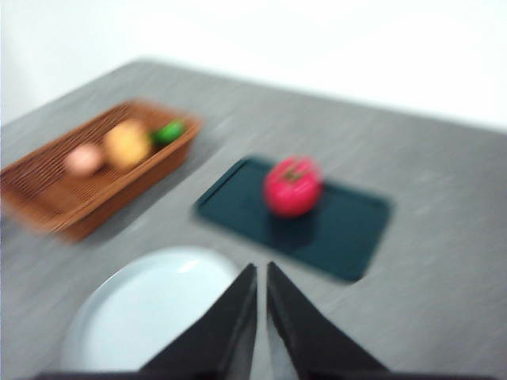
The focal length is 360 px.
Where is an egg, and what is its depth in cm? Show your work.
Pixel: (85, 160)
Opposite edges: (74, 148), (94, 172)
Apparent size = √((94 − 74)² + (172 − 148)²) = 31 px
Actual size ≈ 4.9 cm
Distance = focal length × actual size ÷ apparent size = 360 × 4.9 ÷ 31 = 56.9 cm
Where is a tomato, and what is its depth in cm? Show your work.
Pixel: (293, 184)
Opposite edges: (266, 200), (319, 174)
Apparent size = √((319 − 266)² + (200 − 174)²) = 59 px
Actual size ≈ 8.4 cm
Distance = focal length × actual size ÷ apparent size = 360 × 8.4 ÷ 59 = 51.3 cm
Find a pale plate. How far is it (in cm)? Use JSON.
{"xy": [148, 302], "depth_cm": 42.3}
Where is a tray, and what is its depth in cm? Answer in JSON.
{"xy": [51, 201], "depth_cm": 57.0}
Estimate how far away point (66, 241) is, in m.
0.511
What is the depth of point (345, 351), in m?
0.072
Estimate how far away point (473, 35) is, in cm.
59.8
